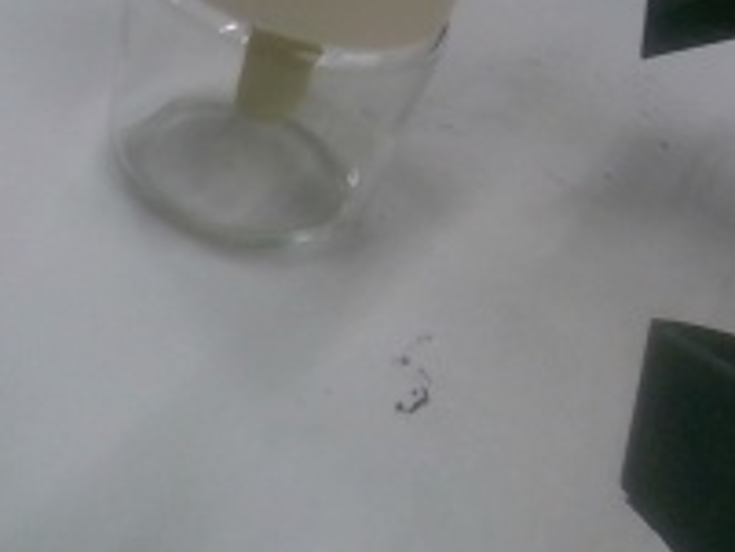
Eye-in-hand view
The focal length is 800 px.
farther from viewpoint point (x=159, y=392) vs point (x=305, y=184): point (x=305, y=184)
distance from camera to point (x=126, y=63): 8 in
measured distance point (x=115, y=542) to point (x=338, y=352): 3 in
